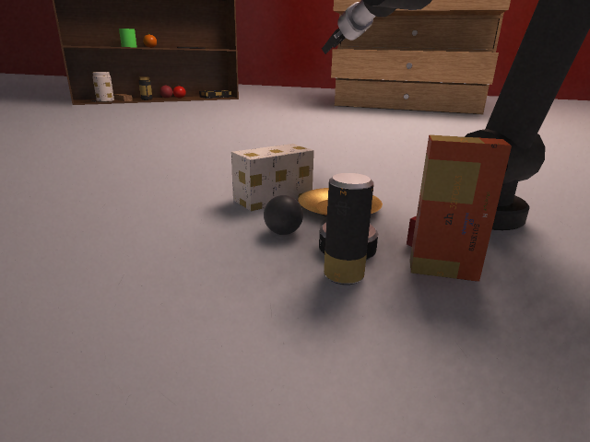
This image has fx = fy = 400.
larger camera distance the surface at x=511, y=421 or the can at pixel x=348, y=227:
can at pixel x=348, y=227
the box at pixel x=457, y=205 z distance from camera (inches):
19.1
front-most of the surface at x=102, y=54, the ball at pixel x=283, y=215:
ball at pixel x=283, y=215
